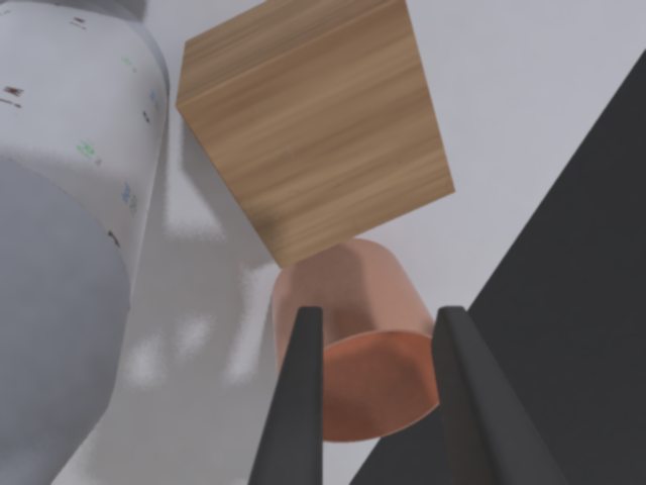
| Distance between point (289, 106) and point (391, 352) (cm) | 16.6 |
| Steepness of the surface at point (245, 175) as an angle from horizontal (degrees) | 0 |
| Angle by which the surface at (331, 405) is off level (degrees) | 88 |
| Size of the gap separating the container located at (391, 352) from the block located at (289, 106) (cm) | 4.1 |
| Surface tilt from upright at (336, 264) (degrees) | 3 |
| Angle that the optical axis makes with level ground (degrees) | 51 |
